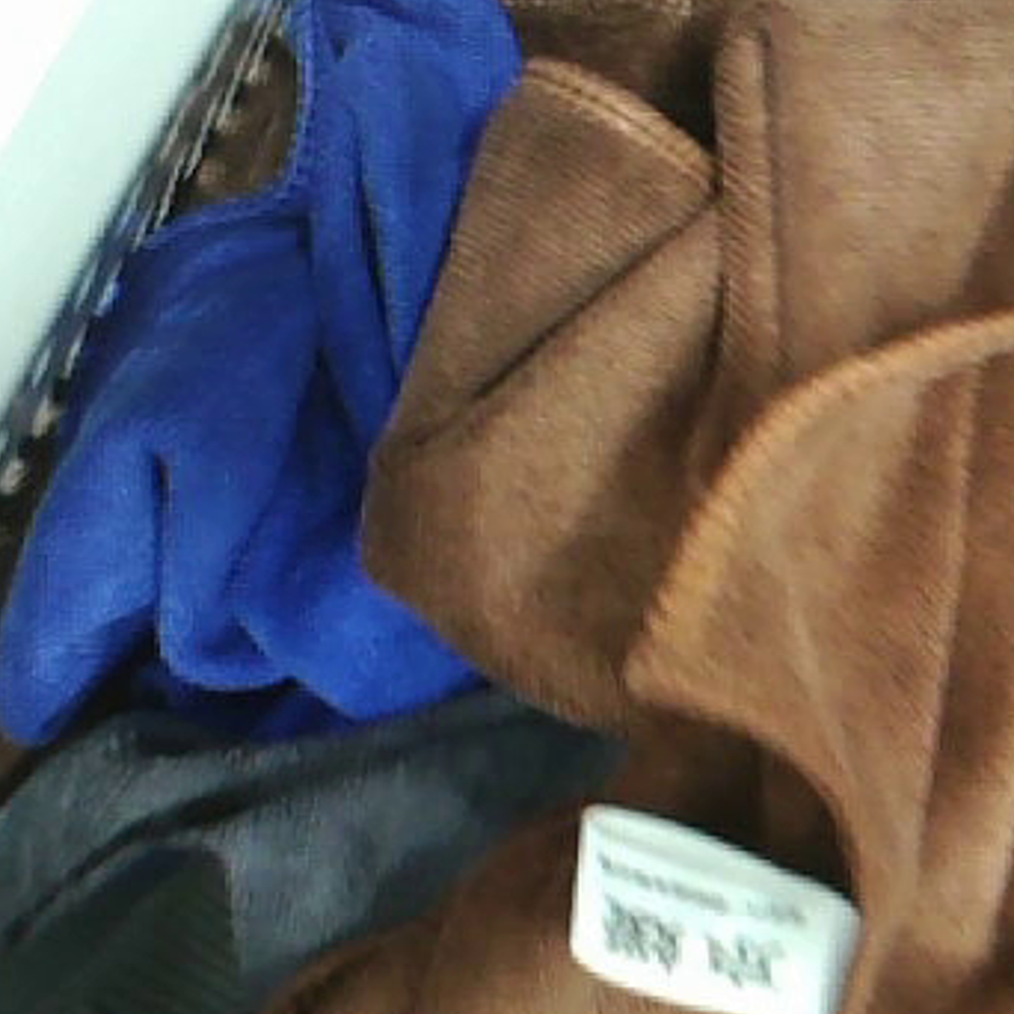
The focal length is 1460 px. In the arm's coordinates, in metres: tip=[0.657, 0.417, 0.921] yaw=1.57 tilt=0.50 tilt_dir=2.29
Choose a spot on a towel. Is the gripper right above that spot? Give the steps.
Towel: pixel (885, 514)
Where the gripper would land: (387, 749)
Error right in the picture ~ 0.059 m
Error up in the picture ~ 0.036 m
Picture right, in the arm's axes = (cos(yaw), sin(yaw)) = (cos(1.57), sin(1.57)) = (0.001, 1.000)
Picture up, in the arm's axes = (-sin(yaw), cos(yaw)) = (-1.000, 0.001)
Move = error right * picture right + error up * picture up = 0.059 * (0.001, 1.000) + 0.036 * (-1.000, 0.001) = (-0.036, 0.059) m
New position = tip + move = (0.657, 0.417) + (-0.036, 0.059) = (0.621, 0.476) m
Length of the move = sqrt((-0.036)**2 + 0.059**2) = 0.069 m
Lined up (within 0.02 m)? 0.069 >= 0.02, so no
